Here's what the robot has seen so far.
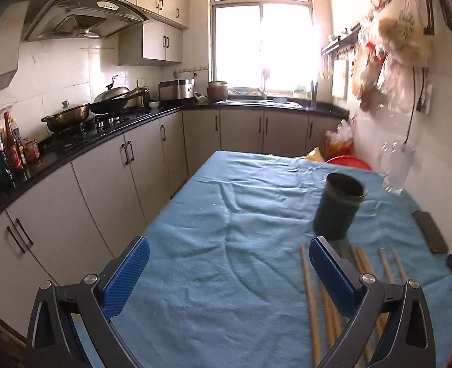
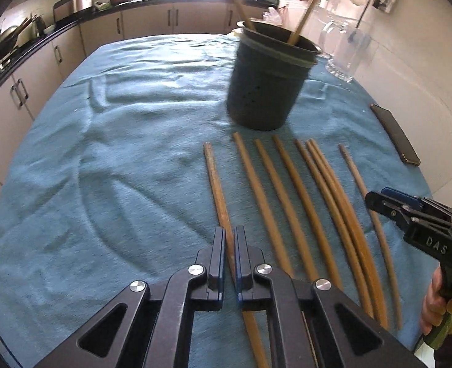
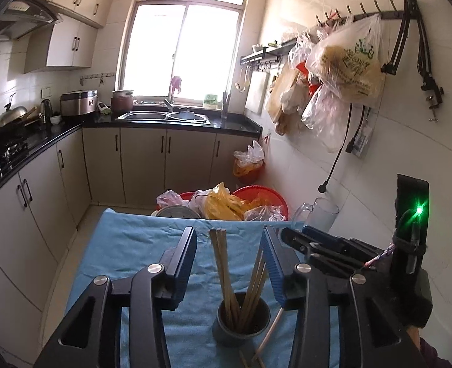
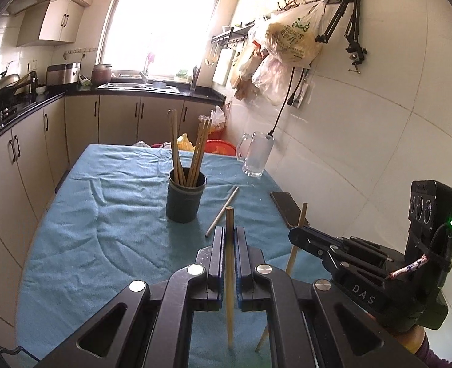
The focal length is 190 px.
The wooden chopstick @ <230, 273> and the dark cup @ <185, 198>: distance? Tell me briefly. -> roughly 268 mm
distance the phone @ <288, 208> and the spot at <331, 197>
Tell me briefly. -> About 177 mm, straight-line.
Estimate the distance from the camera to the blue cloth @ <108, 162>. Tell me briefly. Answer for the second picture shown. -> About 151 mm.
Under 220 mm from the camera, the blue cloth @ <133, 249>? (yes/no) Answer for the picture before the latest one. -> No
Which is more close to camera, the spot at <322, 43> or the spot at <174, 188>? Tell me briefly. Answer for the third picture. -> The spot at <322, 43>, I think.
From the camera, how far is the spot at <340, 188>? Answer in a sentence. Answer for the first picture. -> The depth is 306 mm.
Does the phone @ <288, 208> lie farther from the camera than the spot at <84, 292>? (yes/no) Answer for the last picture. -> Yes
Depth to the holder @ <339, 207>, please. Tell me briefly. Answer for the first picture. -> Close to 264 mm.
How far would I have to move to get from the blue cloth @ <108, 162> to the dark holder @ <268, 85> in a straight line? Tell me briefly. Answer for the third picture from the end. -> Roughly 162 mm.
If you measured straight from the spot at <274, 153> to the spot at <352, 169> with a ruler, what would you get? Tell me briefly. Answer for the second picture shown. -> Approximately 104 mm.
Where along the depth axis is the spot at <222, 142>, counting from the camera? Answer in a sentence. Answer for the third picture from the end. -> It's 180 mm away.
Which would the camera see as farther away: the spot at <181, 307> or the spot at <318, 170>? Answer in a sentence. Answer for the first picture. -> The spot at <318, 170> is the farther one.
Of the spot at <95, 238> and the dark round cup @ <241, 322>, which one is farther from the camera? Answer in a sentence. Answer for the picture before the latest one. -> The spot at <95, 238> is further away.
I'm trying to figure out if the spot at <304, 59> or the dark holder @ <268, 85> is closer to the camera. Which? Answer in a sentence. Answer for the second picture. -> I'd say the spot at <304, 59>.
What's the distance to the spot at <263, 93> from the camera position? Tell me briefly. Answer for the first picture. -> 1702 mm, roughly.
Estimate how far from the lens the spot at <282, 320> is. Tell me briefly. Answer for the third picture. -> Depth: 313 mm.
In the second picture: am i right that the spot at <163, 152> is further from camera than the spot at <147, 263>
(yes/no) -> Yes
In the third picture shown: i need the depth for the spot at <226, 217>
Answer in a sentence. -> Its depth is about 844 mm.
